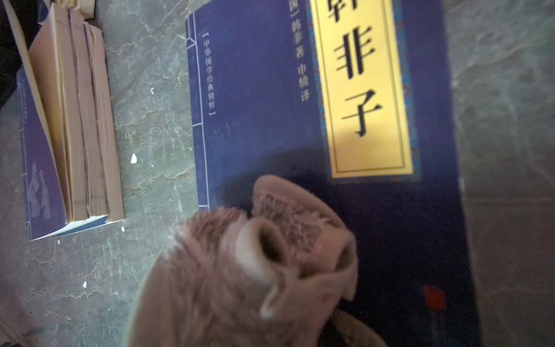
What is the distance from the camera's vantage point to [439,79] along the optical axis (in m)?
0.075

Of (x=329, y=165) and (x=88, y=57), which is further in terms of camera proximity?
(x=88, y=57)

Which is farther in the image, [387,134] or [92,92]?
[92,92]

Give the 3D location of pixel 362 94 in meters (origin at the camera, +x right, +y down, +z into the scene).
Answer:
(0.039, -0.031, 0.086)

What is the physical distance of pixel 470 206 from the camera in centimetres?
7.4

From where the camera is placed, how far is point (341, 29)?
89mm

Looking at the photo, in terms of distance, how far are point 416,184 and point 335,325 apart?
0.199ft

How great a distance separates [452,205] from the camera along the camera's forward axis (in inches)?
2.94

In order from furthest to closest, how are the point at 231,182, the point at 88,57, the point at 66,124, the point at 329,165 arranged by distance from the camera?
the point at 88,57 > the point at 66,124 > the point at 231,182 > the point at 329,165

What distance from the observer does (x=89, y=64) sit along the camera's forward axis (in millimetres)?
186

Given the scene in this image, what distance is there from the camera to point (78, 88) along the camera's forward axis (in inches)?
6.94

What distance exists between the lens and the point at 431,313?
0.078 m

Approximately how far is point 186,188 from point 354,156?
0.115 meters

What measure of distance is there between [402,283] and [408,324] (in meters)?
0.016

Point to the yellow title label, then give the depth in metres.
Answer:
(364, 90), 0.085 metres

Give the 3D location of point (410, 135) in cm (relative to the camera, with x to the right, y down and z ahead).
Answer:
(5.5, -1.4, 7.9)

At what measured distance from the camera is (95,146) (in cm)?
17.8

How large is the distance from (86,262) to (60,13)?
22.9 centimetres
